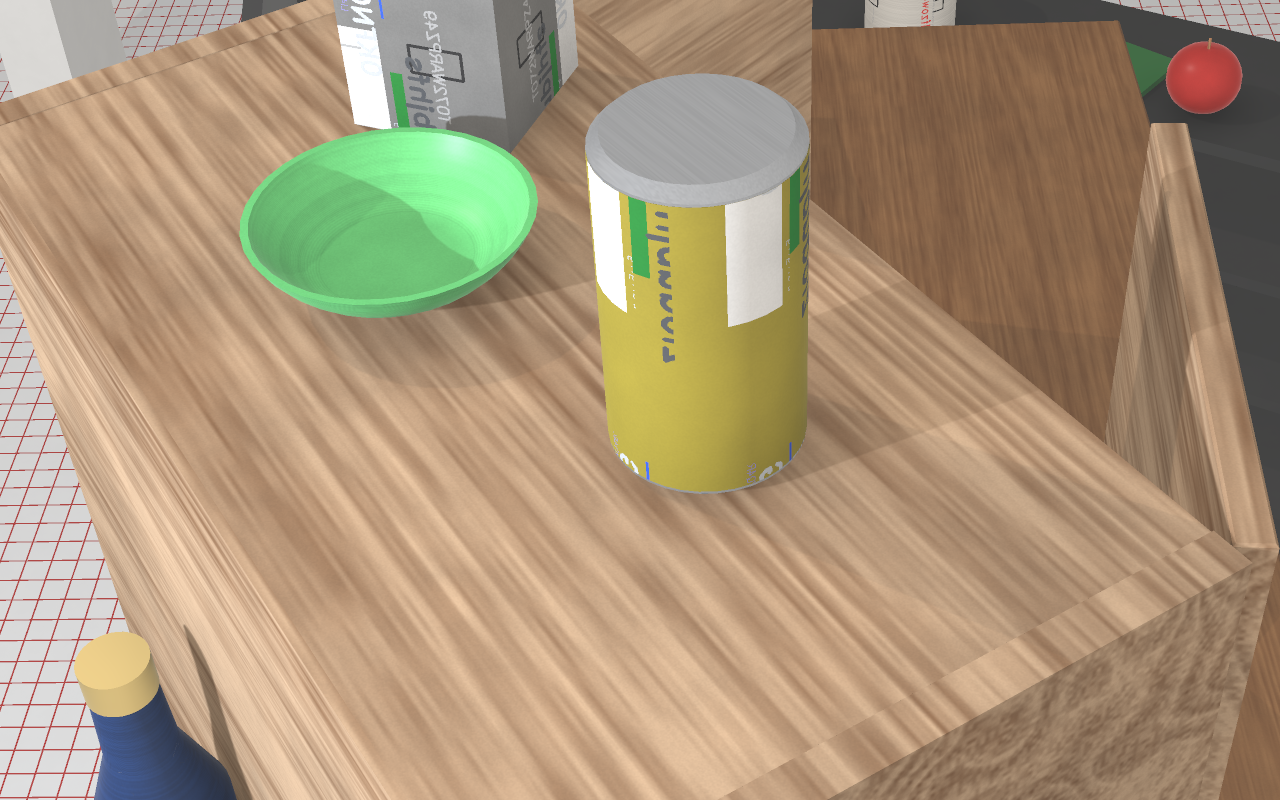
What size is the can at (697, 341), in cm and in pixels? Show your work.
Actual size ≈ 13.2 cm
Endpoints: (697, 74), (697, 493)
Apparent size = 493 - 74 = 419 px
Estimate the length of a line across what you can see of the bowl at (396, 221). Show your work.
Actual size ≈ 10.7 cm
Endpoints: (241, 241), (537, 204)
Apparent size = √((537 - 241)² + (241 - 204)²) = 298 px
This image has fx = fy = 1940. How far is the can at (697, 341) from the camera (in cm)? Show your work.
Distance = focal length · actual size / apparent size = 1940 · 13.2 / 419 = 61.1 cm
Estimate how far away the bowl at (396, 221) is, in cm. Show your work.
Distance = focal length · actual size / apparent size = 1940 · 10.7 / 298 = 69.7 cm
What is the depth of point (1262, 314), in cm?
195.7
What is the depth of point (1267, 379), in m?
1.884
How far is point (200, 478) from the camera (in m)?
0.646
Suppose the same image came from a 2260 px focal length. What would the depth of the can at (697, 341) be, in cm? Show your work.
Distance = focal length · actual size / apparent size = 2260 · 13.2 / 419 = 71.2 cm
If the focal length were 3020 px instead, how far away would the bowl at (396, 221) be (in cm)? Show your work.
Distance = focal length · actual size / apparent size = 3020 · 10.7 / 298 = 108.4 cm
